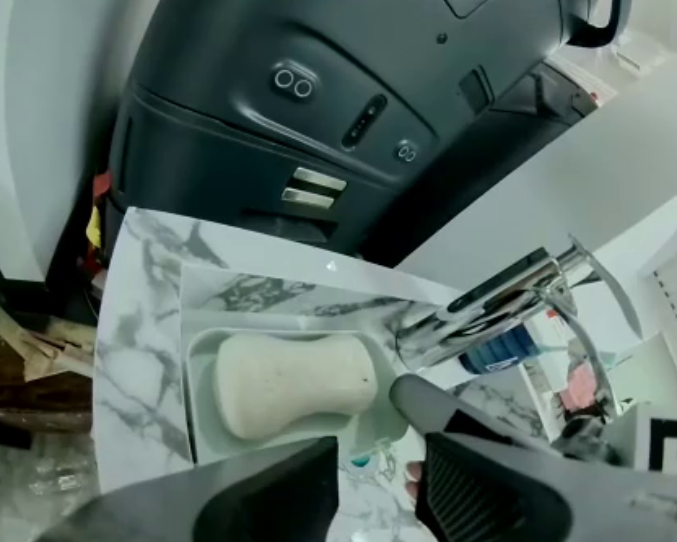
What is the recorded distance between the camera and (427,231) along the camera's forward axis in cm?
62.7

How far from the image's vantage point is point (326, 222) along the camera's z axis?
48.4 cm

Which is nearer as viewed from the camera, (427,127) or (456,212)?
(427,127)

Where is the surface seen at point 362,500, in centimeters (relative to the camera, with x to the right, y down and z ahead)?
(1.8, 25.6, 20.3)

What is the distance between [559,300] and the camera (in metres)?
0.12

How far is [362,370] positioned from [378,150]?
0.36 meters

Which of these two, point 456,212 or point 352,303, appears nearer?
point 352,303

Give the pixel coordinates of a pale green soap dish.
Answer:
(207, 415)

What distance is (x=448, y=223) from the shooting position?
21.61 inches

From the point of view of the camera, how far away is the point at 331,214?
1.535ft

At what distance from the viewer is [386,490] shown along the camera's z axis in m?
0.22

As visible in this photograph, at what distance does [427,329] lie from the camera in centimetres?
19.2

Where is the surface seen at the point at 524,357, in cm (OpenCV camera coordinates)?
(19.9, 8.8, 20.7)

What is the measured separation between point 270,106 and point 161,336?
28.8 centimetres

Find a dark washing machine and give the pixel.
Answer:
[383, 69]

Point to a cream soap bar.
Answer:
[290,381]

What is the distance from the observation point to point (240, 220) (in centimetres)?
38.4

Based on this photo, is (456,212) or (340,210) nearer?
(340,210)

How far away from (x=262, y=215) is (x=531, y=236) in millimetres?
485

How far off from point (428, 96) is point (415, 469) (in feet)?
1.47
